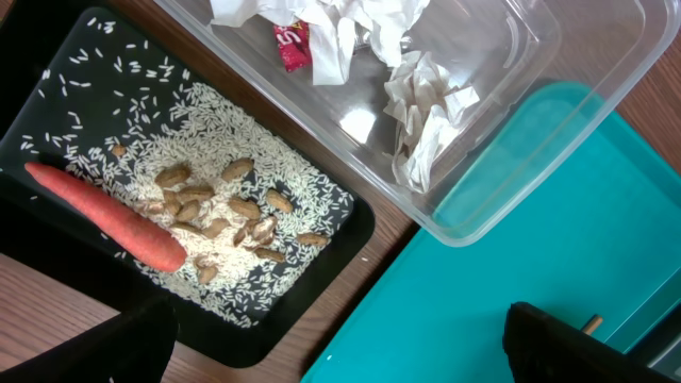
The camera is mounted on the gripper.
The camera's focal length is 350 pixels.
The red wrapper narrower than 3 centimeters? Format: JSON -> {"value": true}
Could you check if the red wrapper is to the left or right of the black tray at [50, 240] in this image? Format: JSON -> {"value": "right"}
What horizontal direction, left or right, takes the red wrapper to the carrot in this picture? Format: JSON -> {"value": "left"}
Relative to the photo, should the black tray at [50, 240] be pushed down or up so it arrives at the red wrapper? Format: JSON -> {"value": "up"}
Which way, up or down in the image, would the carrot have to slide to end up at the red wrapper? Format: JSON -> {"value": "up"}
